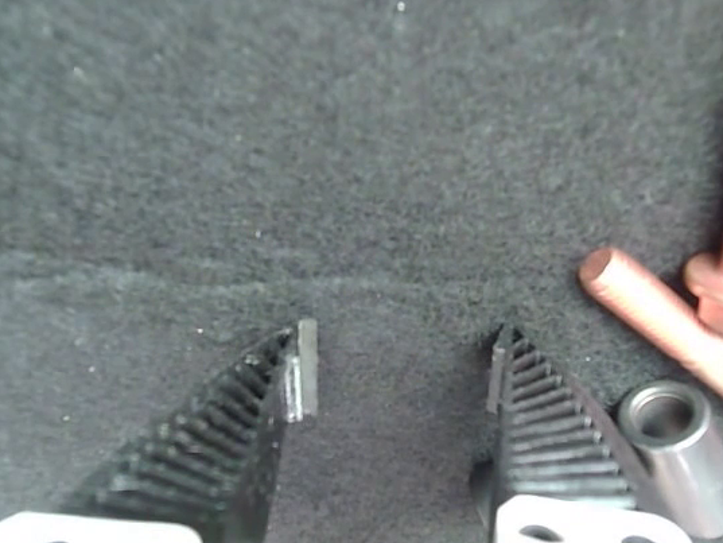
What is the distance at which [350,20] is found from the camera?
0.095 metres

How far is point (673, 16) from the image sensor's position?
9.8 cm

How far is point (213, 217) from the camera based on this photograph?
110 millimetres

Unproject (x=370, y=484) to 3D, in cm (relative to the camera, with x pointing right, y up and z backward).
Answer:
(0.2, -5.0, -14.5)

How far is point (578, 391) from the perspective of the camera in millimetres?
101

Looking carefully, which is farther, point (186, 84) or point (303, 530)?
point (303, 530)

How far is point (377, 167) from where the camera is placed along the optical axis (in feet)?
0.346

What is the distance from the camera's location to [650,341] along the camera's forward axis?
12.6 cm

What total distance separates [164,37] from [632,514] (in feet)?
0.309

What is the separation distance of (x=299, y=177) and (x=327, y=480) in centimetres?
7.5

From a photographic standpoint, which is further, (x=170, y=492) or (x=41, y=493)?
(x=41, y=493)

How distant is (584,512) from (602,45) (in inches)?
2.83

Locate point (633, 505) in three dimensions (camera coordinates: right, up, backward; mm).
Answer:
(36, -31, -82)

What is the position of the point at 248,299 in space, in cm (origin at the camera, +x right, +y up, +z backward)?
(-2.2, -0.5, -11.8)

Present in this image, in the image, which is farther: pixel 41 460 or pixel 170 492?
pixel 41 460

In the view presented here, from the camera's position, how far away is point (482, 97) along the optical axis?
0.103 metres

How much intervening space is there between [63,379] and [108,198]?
0.042 meters

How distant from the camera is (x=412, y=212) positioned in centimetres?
11.0

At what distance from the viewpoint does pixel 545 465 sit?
88 millimetres

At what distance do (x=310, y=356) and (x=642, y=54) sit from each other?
7.9 cm

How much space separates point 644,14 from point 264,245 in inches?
2.94
